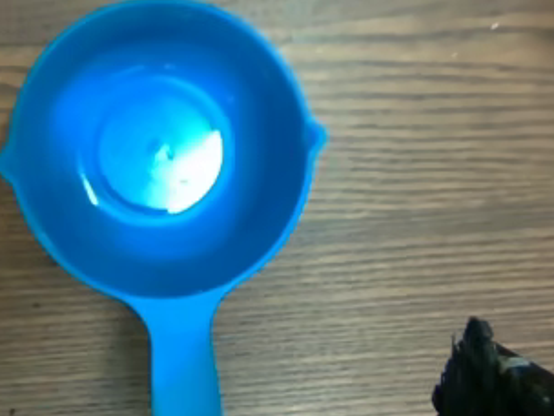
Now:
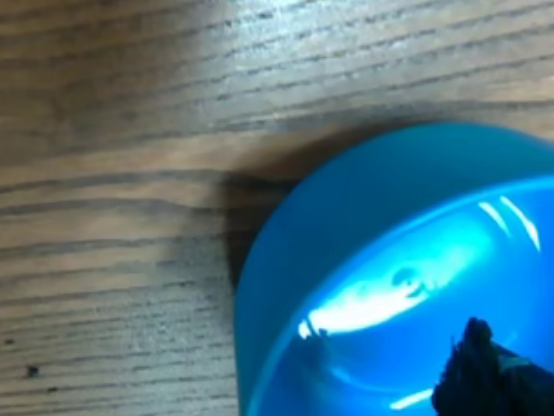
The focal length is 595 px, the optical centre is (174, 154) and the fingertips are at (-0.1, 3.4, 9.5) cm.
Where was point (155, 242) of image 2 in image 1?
[1, 111]
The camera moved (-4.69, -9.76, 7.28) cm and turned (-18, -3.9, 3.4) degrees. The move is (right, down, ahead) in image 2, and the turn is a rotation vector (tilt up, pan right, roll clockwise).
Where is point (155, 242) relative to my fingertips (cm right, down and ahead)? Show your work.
Same point in image 1: (1, 111)
Lens distortion: small
Without the rotation = (1, 111) rotated by (18, 3.9, -3.4) degrees = (25, -75)
Shift in y = -75 - 242 = -317 px
Pixels from centre = -75 - 154 = -229 px
Depth = (focal length * move down - pixels from centre * move ahead) / shift = (595 * (-9.76) - (-229) * 7.28) / (-317) = (-5807.2 - (-1667.12)) / (-317) = -4140.08 / (-317) = 13.1 cm
Right of the camera = (x - centre x) * depth / focal length = (155 - 174) * 13.1 / 595 = -0.4 cm
Down from the camera = (y - centre y) * depth / focal length = (242 - 154) * 13.1 / 595 = 1.9 cm
Offset = (right, down, depth) - fingertips = (-0.4, 1.9, 13.1) - (-0.1, 3.4, 9.5) = (-0.3, -1.5, 3.6) cm
Between the fingers? no
